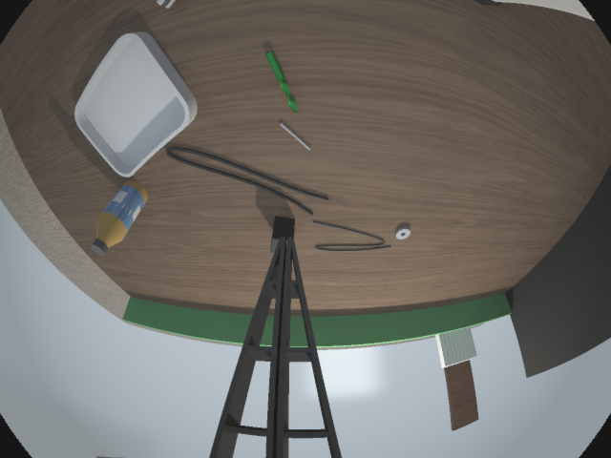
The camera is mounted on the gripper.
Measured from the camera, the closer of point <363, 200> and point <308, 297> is point <363, 200>.
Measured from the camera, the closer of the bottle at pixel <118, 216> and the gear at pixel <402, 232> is the bottle.
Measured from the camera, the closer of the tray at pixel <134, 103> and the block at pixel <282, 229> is the tray.
